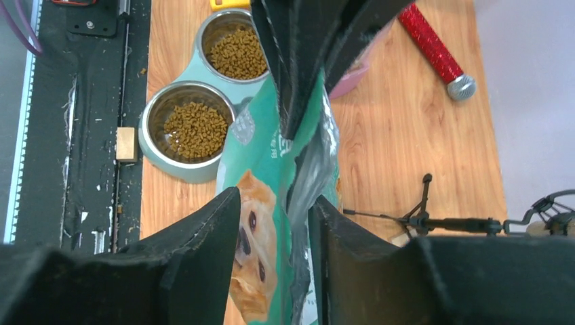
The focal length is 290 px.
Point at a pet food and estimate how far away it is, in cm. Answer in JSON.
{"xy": [196, 124], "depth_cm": 45.2}
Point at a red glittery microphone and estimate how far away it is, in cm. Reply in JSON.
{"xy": [462, 87], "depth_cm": 57.7}
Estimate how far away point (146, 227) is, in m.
0.436
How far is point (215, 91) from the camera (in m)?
0.442
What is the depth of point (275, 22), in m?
0.140
